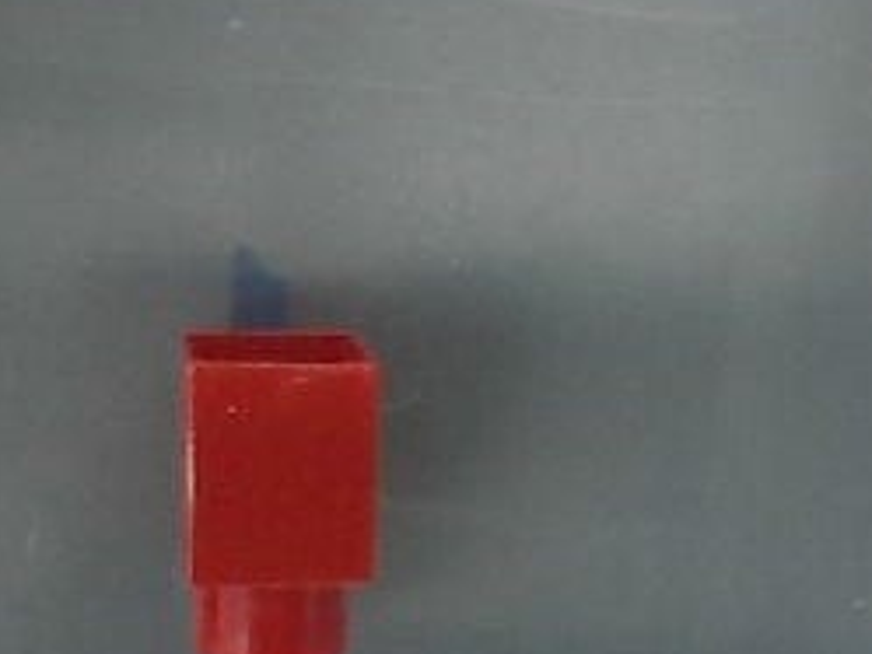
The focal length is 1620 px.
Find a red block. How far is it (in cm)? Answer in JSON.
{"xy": [285, 550], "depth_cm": 26.1}
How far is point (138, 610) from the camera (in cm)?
29.8
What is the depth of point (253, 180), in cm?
29.1
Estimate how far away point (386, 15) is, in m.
0.290
